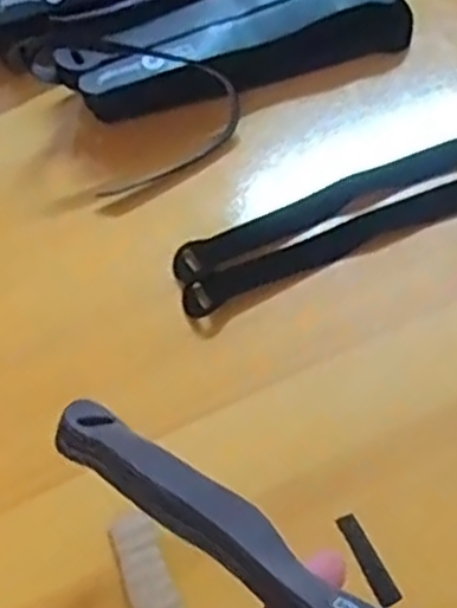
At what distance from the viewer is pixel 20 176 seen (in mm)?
476

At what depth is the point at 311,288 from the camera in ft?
1.408

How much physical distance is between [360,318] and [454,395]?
0.060 metres

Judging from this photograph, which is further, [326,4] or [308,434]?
[326,4]

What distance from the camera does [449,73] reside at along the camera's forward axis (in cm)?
49.5

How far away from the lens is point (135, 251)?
0.458m

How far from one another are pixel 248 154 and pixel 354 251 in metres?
0.095

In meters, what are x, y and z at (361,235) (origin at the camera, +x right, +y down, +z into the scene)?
(0.073, -0.037, 0.444)

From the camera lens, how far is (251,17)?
1.552 ft

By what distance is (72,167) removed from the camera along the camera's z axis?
0.480m

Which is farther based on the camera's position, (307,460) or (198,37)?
(198,37)

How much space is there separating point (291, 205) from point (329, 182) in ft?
0.089

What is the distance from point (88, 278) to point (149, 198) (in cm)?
5.9

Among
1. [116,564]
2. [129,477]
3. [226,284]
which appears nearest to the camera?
[129,477]

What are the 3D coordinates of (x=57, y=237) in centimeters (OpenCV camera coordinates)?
(-9.7, -3.7, 46.5)

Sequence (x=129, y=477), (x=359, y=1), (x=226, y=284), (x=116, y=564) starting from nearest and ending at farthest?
(x=129, y=477) < (x=116, y=564) < (x=226, y=284) < (x=359, y=1)

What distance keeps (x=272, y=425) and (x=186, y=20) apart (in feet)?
0.786

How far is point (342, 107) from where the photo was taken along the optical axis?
50.0 cm

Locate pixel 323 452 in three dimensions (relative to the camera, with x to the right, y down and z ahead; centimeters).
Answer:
(4.6, 7.2, 38.7)

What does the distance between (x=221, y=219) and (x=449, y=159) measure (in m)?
0.137

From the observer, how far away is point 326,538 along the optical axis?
369mm

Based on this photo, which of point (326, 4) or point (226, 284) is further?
point (326, 4)

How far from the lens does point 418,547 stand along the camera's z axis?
0.366 m
